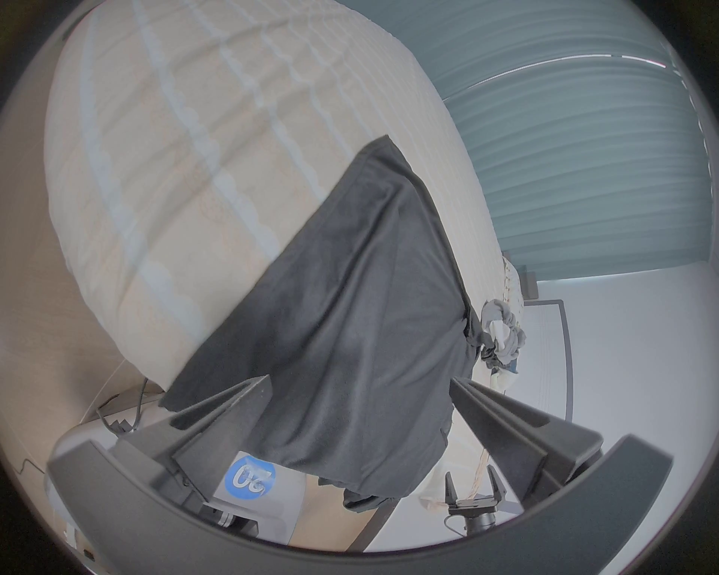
1. Which has the lower depth value, point (x=302, y=363) or point (x=492, y=179)?
Point (x=302, y=363) is in front.
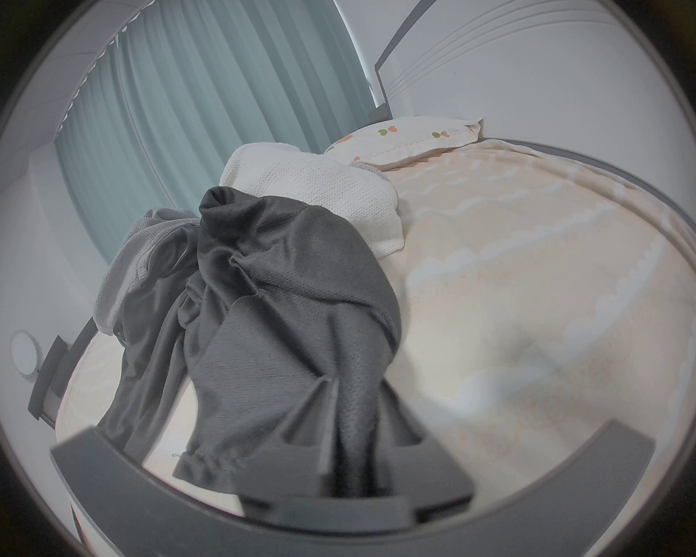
2. Which has the lower depth value, point (x=358, y=180) or point (x=392, y=111)?
Point (x=358, y=180) is in front.
